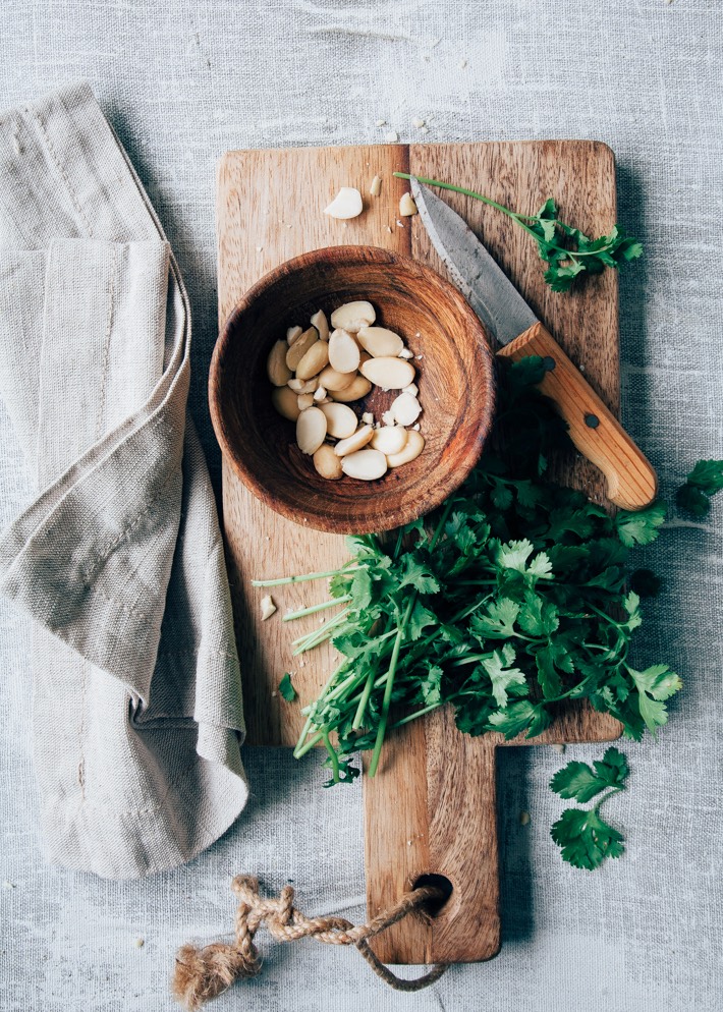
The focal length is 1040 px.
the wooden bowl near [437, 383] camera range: 20 inches
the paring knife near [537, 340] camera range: 20 inches
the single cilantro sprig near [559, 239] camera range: 21 inches
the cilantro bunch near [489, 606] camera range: 19 inches
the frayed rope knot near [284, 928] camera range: 21 inches
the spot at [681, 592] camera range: 22 inches
